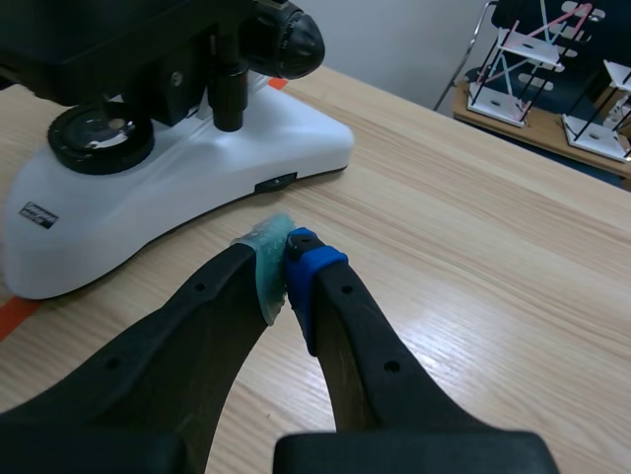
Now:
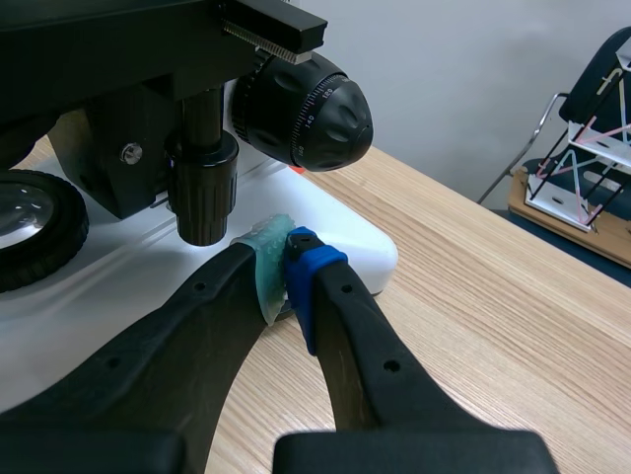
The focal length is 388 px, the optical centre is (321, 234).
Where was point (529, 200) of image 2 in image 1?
[471, 106]
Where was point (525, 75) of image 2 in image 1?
out of view
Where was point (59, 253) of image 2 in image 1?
[143, 148]
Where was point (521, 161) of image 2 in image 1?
[462, 71]
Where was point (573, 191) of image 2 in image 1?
[506, 92]
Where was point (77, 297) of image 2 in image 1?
[159, 175]
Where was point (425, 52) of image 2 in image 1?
out of view
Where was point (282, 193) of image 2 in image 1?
[268, 103]
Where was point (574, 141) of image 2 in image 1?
[502, 46]
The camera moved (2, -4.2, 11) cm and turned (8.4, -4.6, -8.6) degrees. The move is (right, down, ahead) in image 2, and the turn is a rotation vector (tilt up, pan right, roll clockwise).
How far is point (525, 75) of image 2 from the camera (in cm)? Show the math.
Match in image 1: out of view, so can't triangulate
Estimated depth ≈ 104.1 cm
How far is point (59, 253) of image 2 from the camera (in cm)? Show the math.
Match in image 1: (143, 148)
Lens distortion: small
Corrected for the turn = (143, 148) rotated by (-8.4, 4.6, 8.6) degrees = (193, 186)
Disparity in x = 193 − 59 = 134 px
Pixels from centre = 193 − 321 = -128 px
Depth = (focal length × move right − pixels from centre × move ahead) / disparity = (388 × 2 − (-128) × 11) / 134 = (776 − (-1408)) / 134 = 2184 / 134 = 16.3 cm
